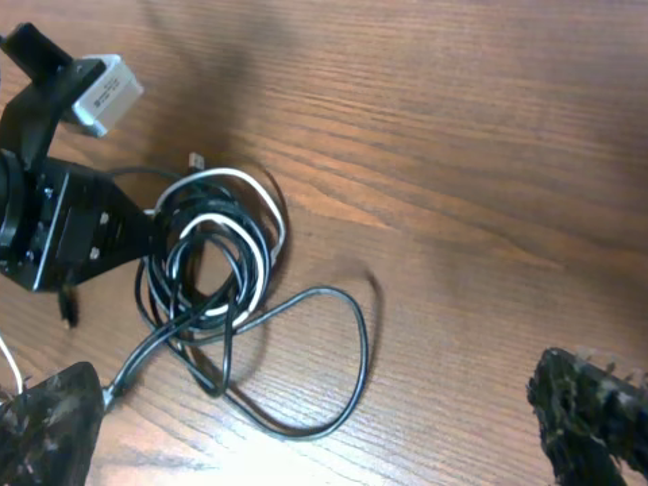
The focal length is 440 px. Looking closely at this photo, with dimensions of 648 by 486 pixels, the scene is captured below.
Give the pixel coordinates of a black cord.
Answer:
(365, 346)

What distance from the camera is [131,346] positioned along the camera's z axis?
1.038 ft

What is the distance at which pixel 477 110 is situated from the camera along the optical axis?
0.311 m

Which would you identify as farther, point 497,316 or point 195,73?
point 195,73

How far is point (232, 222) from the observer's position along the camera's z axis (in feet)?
0.969

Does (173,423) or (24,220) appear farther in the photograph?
(173,423)

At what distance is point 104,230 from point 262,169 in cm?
12.9

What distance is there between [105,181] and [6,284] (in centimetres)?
20.9

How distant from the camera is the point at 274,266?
31.0 cm

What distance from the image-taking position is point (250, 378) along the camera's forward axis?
29.3 centimetres

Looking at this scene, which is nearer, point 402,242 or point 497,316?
point 497,316

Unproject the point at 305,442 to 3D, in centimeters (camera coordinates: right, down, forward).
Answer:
(-1.2, 12.5, 27.5)

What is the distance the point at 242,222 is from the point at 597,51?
269mm

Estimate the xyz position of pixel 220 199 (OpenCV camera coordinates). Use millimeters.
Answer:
(-72, -31, 303)

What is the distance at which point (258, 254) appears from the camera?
0.293 m

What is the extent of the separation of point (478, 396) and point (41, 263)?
0.249 metres

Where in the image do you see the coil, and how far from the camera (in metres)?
[208, 257], 0.322 metres

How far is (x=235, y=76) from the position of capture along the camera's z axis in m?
0.362

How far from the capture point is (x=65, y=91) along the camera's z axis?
0.712ft
